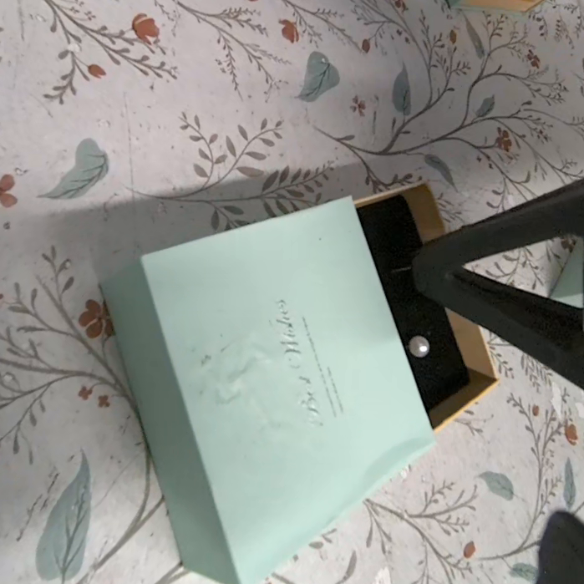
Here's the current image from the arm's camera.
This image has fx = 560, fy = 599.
Question: Quick check: width of the mint-green cardboard jewelry box at (266, 359)? In centimeters, please. Roughly is fine. Just the number.
Answer: 9

Question: camera to the mint-green cardboard jewelry box at (266, 359) distance pls
In centimeters, please. Roughly is fine. Just the number.
Answer: 17

